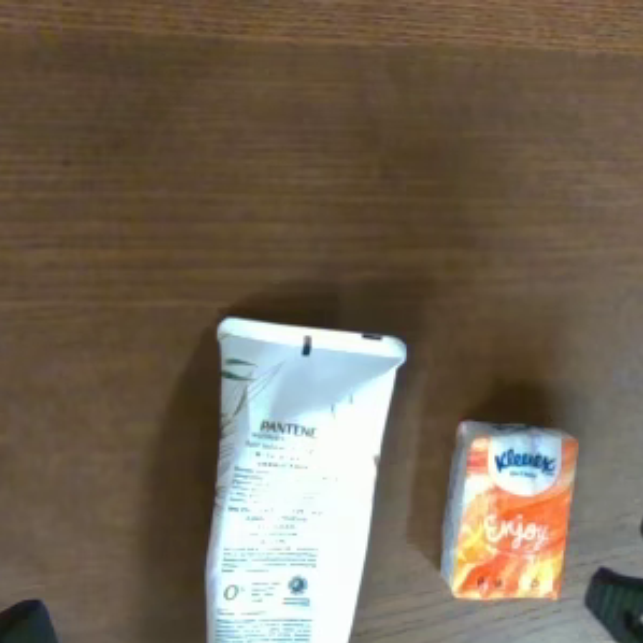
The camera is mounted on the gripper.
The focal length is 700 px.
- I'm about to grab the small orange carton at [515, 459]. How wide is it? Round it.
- around 5 centimetres
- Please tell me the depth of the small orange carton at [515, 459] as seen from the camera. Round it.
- around 30 centimetres
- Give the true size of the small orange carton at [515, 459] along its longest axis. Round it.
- around 8 centimetres
